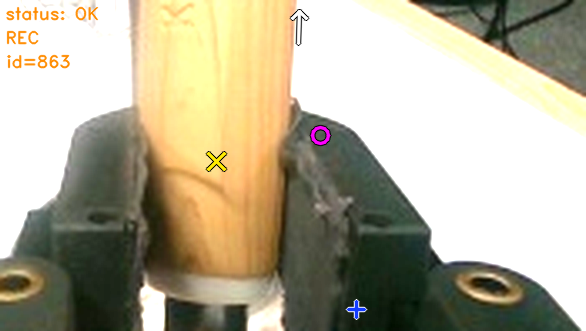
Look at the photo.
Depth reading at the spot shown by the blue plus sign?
~0.080 metres.
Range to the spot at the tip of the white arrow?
~0.529 metres.
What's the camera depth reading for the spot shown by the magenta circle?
~0.099 metres.
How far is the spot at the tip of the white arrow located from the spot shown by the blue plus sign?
~0.467 metres.
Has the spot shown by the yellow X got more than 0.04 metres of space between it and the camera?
Yep.
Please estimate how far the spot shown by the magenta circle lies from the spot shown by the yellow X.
~0.014 metres.
